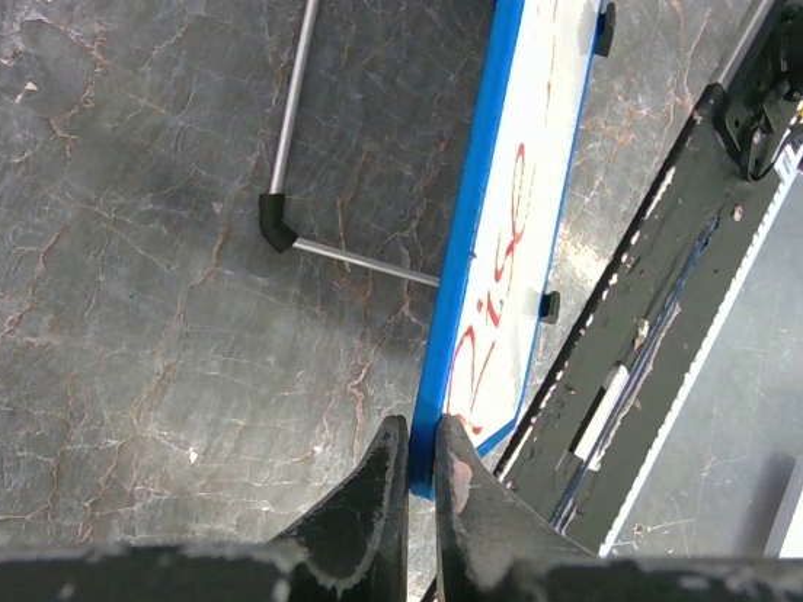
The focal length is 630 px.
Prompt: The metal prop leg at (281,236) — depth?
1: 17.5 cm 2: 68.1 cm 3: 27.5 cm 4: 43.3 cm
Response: 3

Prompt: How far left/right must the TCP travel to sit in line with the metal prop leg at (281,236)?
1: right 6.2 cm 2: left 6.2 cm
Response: 2

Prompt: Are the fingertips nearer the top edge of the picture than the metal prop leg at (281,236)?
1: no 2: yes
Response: 1

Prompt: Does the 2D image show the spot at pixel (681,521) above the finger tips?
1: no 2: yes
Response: 1

